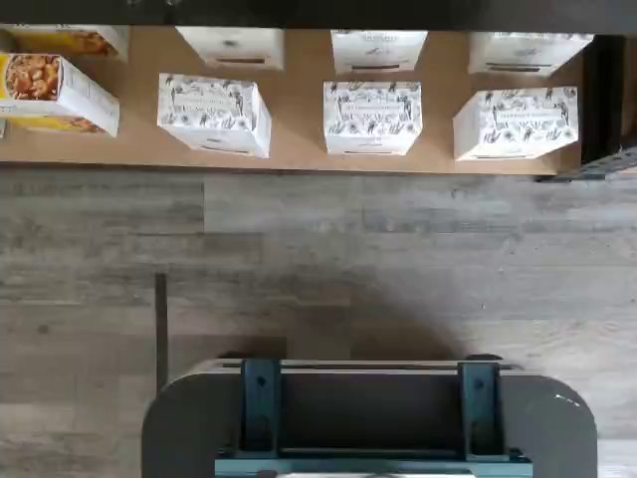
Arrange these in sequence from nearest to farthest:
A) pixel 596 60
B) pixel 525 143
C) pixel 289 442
pixel 289 442
pixel 525 143
pixel 596 60

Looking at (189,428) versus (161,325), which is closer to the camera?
(189,428)

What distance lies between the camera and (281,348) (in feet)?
3.322

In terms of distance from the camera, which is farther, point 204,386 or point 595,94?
point 595,94

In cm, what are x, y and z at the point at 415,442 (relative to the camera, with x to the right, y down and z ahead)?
(9.9, 21.4, 67.1)

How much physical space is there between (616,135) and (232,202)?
0.616 meters

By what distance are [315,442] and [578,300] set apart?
0.552 metres

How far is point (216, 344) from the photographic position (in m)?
1.015

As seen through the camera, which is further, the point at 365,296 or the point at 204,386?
the point at 365,296

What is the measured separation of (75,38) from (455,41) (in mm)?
599

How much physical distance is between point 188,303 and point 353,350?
290 mm

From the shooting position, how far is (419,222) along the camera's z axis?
100.7 centimetres

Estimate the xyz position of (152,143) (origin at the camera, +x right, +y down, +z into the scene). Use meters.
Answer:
(-0.280, -0.170, 0.966)

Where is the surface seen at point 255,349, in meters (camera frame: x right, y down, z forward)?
(-0.121, 0.167, 1.014)

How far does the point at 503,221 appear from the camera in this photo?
1.002 metres

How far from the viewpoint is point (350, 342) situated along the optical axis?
1.009 metres

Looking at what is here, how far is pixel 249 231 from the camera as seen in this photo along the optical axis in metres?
1.016

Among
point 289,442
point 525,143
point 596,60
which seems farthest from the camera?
point 596,60

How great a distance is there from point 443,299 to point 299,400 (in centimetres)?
40.7

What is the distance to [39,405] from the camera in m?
1.026

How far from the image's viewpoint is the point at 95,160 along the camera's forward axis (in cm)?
96.0

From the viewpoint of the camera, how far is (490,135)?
2.609ft

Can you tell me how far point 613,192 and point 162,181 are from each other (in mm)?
755
